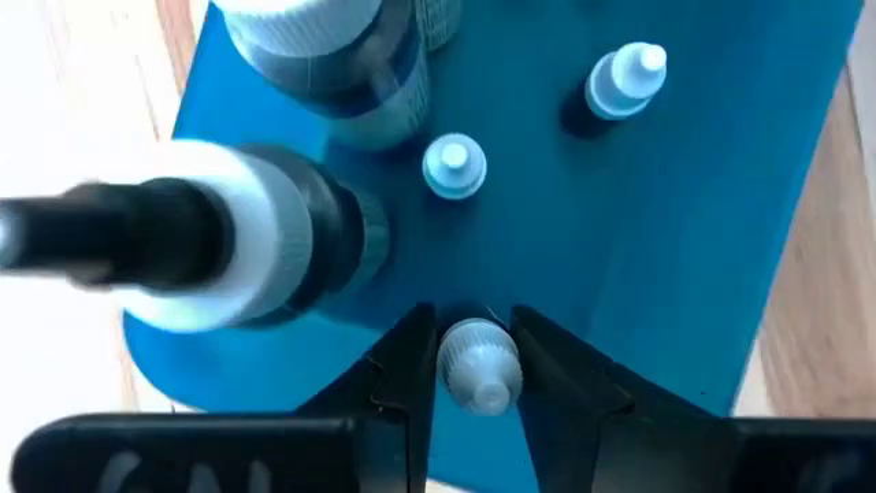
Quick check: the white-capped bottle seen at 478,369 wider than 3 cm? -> No
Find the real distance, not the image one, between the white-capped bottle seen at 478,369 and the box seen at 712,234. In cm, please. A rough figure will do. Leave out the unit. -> 11
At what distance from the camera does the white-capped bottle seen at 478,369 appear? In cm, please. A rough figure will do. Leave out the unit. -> 9
